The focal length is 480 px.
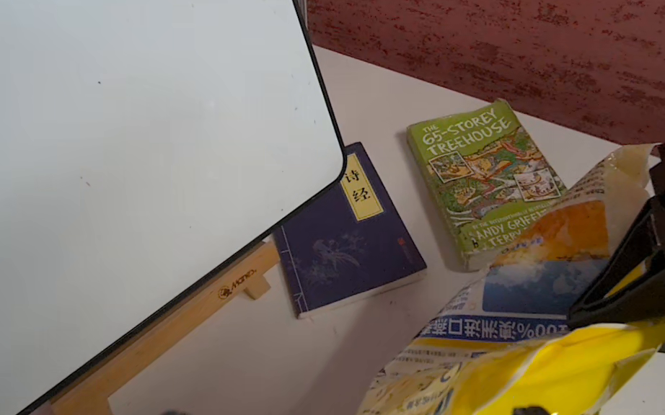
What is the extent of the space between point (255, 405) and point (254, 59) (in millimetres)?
269

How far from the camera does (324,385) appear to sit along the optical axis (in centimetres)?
42.0

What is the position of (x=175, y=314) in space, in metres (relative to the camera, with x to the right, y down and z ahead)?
(-0.123, 0.077, 0.399)

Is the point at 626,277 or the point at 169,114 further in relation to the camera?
the point at 169,114

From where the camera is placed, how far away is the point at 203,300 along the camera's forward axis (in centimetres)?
40.7

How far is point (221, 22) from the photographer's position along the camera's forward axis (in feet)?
1.288

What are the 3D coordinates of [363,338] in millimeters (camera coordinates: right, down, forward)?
(29, 107, 446)

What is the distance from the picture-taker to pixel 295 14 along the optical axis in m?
0.435

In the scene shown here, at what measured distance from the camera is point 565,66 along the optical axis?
2.126 ft

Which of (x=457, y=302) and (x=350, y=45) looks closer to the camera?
(x=457, y=302)

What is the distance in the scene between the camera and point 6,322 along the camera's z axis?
339 millimetres

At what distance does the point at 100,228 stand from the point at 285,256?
0.585 feet

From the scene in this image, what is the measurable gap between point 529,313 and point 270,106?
10.48 inches

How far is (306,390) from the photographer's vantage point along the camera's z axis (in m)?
0.417

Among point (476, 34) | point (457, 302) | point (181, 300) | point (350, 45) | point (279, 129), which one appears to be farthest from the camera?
point (350, 45)

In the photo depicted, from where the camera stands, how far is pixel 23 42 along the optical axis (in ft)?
1.030

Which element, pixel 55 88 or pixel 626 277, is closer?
pixel 626 277

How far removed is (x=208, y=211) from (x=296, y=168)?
0.094 m

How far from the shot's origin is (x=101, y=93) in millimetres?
348

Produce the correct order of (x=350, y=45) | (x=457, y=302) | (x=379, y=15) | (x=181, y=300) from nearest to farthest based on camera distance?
(x=457, y=302) → (x=181, y=300) → (x=379, y=15) → (x=350, y=45)

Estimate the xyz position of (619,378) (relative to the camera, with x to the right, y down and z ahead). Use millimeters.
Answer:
(133, 73, 227)

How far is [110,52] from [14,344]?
19.6cm

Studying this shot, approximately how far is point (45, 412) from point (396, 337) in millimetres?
288
